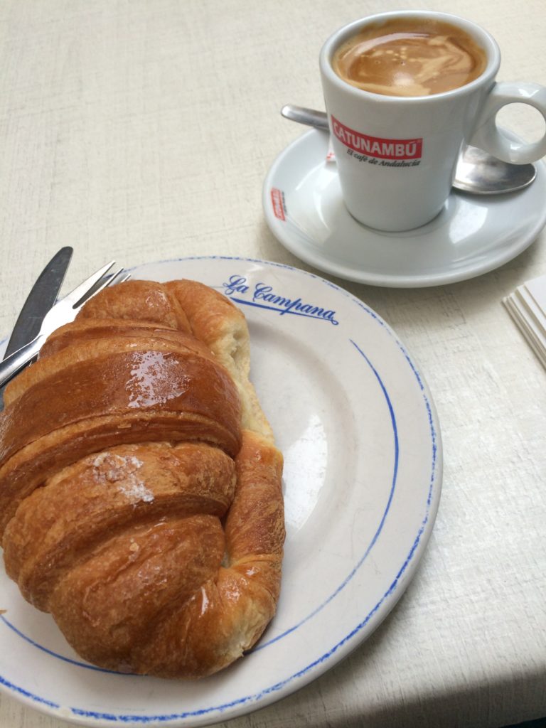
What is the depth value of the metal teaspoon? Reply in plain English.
0.408 m from the camera.
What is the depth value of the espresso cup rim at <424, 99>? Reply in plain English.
0.340 m or so.
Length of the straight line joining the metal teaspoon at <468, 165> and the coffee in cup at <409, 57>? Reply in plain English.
approx 0.059 m
